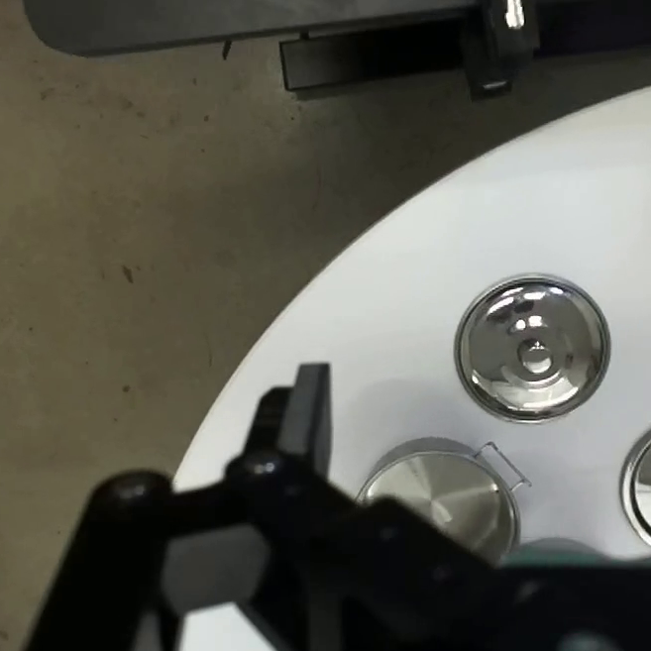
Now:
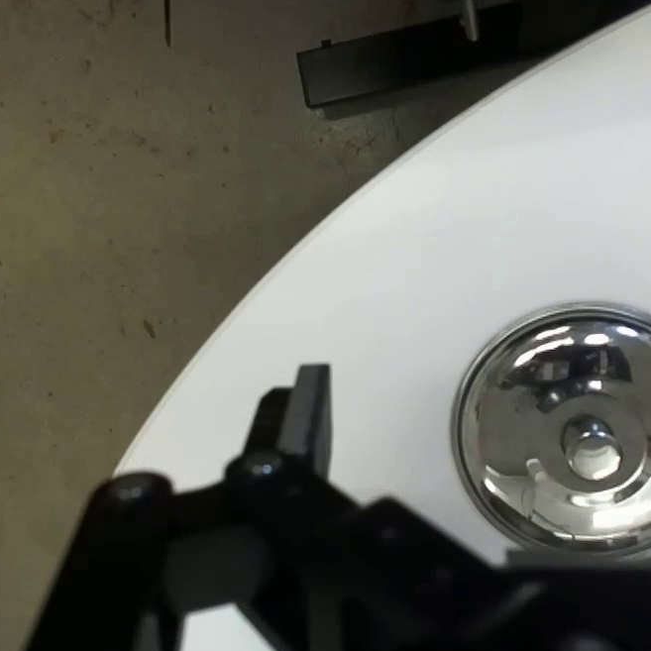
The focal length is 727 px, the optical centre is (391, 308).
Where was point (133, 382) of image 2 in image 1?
[110, 321]
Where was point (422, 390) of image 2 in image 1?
[437, 322]
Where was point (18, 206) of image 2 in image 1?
[7, 155]
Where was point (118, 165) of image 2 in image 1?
[106, 125]
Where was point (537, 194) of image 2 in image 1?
[512, 210]
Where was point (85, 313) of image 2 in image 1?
[68, 257]
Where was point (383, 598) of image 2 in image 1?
on the gripper
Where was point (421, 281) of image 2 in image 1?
[441, 257]
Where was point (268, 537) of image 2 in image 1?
on the gripper
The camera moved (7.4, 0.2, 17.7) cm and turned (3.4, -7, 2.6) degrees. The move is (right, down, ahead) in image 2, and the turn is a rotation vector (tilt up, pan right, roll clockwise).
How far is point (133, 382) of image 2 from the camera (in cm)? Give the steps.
Same point in image 1: (110, 321)
Lens distortion: small
Corrected for the turn = (110, 321) rotated by (-3.4, 7, -2.6) degrees = (209, 373)
Shift in x = 209 - 133 = 76 px
Pixels from centre = 209 - 391 = -182 px
Depth = (focal length * move right - pixels from centre * move ahead) / shift = (727 * 7.4 - (-182) * 17.7) / 76 = (5379.8 - (-3221.4)) / 76 = 8601.2 / 76 = 113.2 cm
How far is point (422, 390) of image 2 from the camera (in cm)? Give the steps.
Same point in image 1: (437, 322)
Lens distortion: small
Corrected for the turn = (437, 322) rotated by (-3.4, 7, -2.6) degrees = (529, 362)
Shift in x = 529 - 422 = 107 px
Pixels from centre = 529 - 391 = 138 px
Depth = (focal length * move right - pixels from centre * move ahead) / shift = (727 * 7.4 - 138 * 17.7) / 107 = (5379.8 - 2442.6) / 107 = 2937.2 / 107 = 27.5 cm
